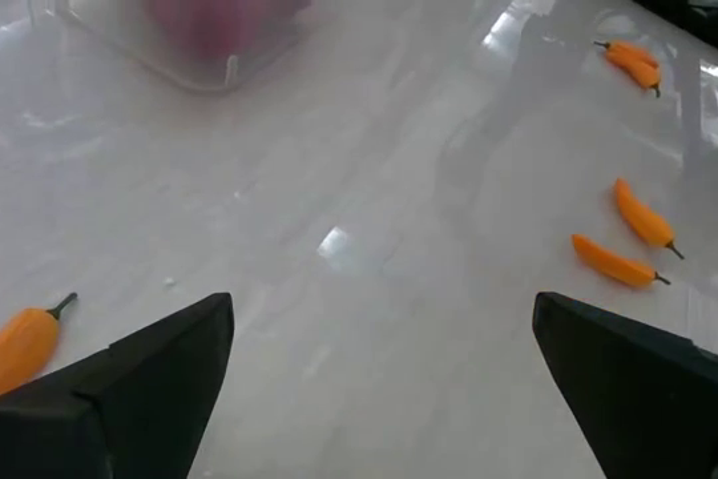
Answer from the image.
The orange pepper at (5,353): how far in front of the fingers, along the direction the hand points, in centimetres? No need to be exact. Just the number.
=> 3
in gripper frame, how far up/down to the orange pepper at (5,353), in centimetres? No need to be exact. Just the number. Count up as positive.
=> -3
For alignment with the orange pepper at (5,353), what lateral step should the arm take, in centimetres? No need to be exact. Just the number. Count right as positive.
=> -13
